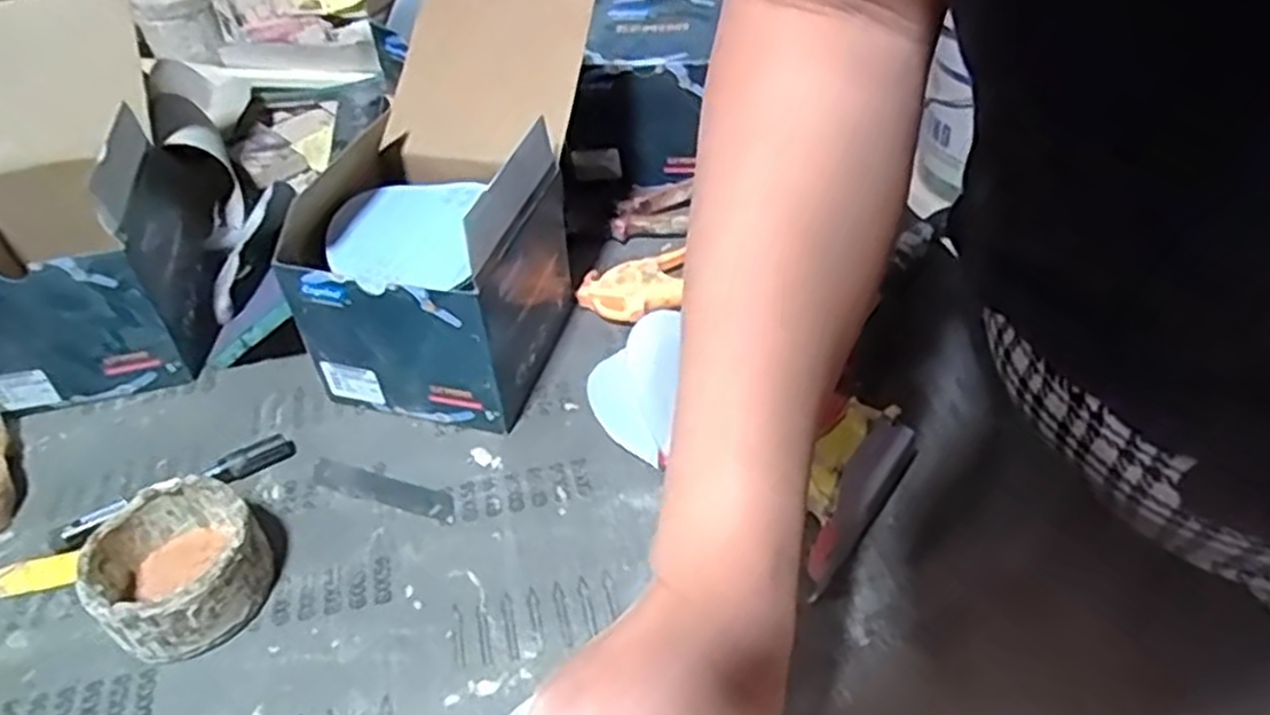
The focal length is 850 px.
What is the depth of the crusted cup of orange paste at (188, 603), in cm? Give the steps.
Edge pixels: (107, 635), (252, 505)
Actual size ≈ 10.0 cm
Size in the image = √((252 − 107)² + (635 − 505)²) = 195 px
Depth = focal length × actual size / size in the image = 850 × 10.0 / 195 = 43.6 cm
